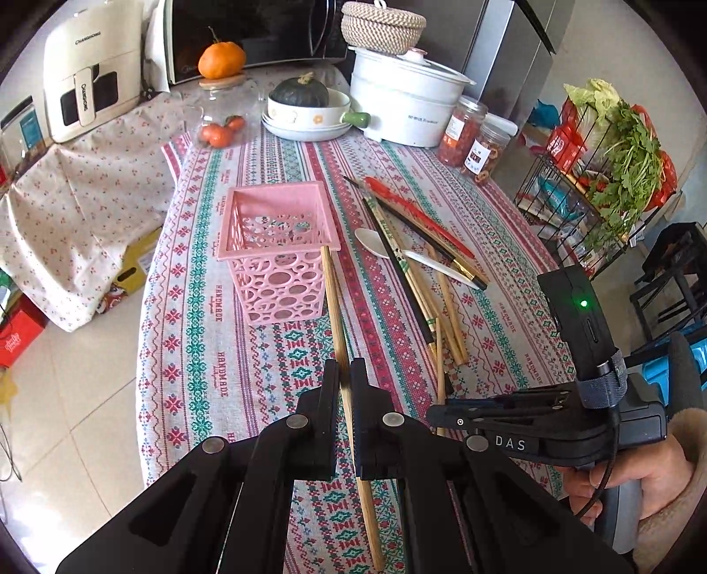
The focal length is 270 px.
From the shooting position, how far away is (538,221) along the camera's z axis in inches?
21.06

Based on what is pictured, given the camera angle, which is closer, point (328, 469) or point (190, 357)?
point (328, 469)

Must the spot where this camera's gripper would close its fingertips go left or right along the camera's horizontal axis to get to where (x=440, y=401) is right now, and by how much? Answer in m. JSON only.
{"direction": "right", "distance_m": 0.086}

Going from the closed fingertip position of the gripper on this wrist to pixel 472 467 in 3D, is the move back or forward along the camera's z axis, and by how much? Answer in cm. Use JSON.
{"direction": "back", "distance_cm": 7.5}

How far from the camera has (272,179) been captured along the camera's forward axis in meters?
0.357

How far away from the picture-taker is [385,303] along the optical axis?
276mm

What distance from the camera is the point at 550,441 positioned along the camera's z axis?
98 mm

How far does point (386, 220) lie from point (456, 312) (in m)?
0.140

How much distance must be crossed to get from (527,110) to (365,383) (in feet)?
5.119

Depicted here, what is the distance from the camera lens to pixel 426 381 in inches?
9.29

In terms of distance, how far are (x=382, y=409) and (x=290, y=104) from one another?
475 millimetres

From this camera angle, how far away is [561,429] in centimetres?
9.4

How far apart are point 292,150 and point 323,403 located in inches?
17.30

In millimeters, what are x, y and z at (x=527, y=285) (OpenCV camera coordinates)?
(263, -19, 329)

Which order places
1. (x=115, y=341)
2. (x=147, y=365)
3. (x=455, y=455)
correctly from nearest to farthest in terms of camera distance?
(x=455, y=455), (x=147, y=365), (x=115, y=341)

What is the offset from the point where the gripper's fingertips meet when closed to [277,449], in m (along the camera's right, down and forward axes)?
(-0.019, 0.007, -0.065)

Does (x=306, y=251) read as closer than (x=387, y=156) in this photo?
Yes

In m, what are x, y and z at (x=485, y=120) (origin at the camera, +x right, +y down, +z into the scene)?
(0.332, -0.423, 0.479)

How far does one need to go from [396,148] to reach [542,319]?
1.338 feet

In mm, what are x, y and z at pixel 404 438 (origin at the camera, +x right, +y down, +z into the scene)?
(17, 41, 70)

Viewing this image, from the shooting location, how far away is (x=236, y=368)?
217 millimetres

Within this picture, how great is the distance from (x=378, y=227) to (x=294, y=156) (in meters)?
0.212

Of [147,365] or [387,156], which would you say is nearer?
[147,365]

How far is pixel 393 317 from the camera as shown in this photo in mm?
268

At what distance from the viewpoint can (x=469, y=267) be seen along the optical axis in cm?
31.1

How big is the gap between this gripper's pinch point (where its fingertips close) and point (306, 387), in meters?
0.103

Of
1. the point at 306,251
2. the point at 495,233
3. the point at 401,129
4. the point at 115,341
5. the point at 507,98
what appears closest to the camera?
the point at 306,251
